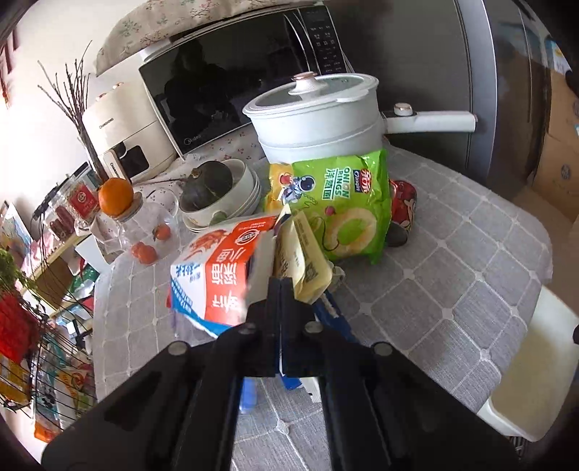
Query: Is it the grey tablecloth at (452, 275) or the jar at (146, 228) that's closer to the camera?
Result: The grey tablecloth.
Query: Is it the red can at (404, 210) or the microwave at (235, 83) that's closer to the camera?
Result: The red can.
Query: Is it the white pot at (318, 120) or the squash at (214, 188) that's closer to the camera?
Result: The white pot.
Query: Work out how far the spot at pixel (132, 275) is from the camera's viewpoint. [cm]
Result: Roughly 39.9 cm.
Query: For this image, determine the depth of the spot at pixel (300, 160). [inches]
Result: Roughly 12.6 in.
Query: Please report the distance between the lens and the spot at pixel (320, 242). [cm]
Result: Roughly 27.1 cm.
